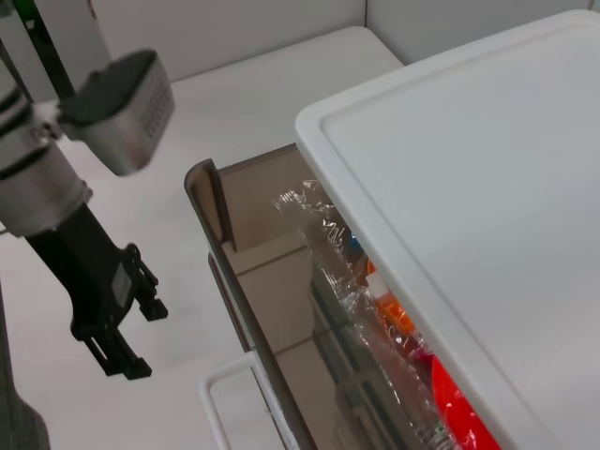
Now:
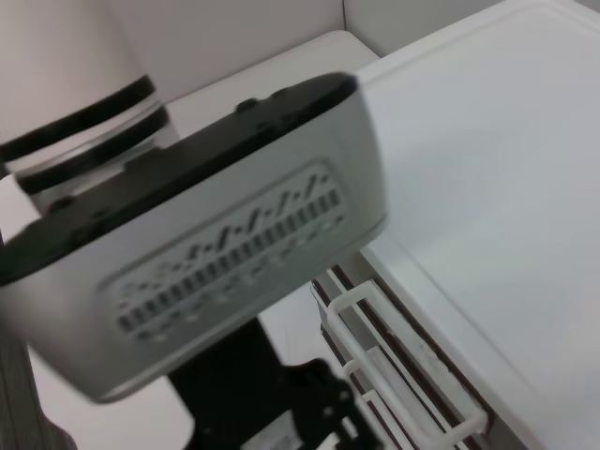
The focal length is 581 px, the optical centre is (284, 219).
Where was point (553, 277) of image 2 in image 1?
[582, 320]
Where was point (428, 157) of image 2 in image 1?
[457, 175]
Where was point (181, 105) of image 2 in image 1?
[189, 85]
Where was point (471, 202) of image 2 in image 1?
[499, 229]
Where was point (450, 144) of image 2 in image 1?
[481, 163]
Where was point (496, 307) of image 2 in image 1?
[519, 347]
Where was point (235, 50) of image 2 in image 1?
[251, 34]
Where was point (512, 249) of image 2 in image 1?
[540, 285]
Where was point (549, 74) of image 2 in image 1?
[590, 100]
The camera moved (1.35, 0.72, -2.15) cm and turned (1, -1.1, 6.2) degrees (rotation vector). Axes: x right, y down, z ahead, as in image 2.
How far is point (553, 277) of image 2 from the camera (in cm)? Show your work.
Match in image 1: (582, 320)
Lens distortion: small
Corrected for the turn = (582, 320) rotated by (-1, 1.1, -6.2) degrees = (607, 298)
Disparity in x = 607 - 553 = 54 px
Pixels from centre = 607 - 284 = 323 px
Depth = (focal length * move right - pixels from centre * move ahead) / disparity = (581 * 1.35 - 323 * (-2.15)) / 54 = (784.35 - (-694.45)) / 54 = 1478.8 / 54 = 27.4 cm
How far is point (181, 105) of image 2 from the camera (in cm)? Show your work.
Match in image 1: (189, 85)
Lens distortion: small
Corrected for the turn = (189, 85) rotated by (-1, 1.1, -6.2) degrees = (187, 106)
Disparity in x = 187 - 181 = 6 px, too small to triangulate
Depth by eye: about 83.9 cm
